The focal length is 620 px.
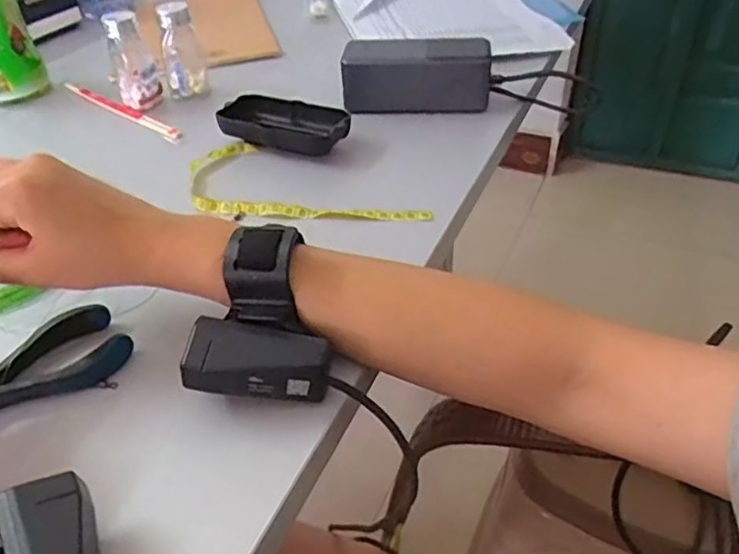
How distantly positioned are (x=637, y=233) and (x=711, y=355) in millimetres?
1136

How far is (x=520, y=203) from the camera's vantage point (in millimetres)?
1442

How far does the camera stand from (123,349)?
0.342 meters

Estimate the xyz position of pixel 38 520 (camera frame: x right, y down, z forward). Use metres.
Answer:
(-0.126, 0.093, 0.234)

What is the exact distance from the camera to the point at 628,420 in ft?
0.948

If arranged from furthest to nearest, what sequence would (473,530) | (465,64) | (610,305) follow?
(610,305) > (473,530) > (465,64)

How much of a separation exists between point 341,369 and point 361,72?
0.953ft

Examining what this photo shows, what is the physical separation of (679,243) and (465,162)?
0.914m

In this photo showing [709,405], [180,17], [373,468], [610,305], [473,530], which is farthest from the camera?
[610,305]

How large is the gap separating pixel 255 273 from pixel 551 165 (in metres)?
1.210

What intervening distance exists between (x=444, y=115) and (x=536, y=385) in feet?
0.993

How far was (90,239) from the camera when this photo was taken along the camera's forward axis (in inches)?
11.98

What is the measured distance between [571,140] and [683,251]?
1.077 feet

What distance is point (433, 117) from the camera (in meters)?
0.540

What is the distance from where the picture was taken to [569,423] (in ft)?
1.009

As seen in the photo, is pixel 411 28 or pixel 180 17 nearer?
pixel 180 17

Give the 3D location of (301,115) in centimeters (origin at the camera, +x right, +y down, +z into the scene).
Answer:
(-5.8, -13.7, 52.3)

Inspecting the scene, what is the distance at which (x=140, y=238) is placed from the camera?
316 mm

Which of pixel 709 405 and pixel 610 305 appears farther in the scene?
pixel 610 305

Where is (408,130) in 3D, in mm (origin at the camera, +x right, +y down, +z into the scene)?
(35, -131, 555)

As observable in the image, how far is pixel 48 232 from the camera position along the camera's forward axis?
297 mm

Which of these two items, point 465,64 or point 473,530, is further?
point 473,530

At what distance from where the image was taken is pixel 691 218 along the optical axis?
1.306 meters
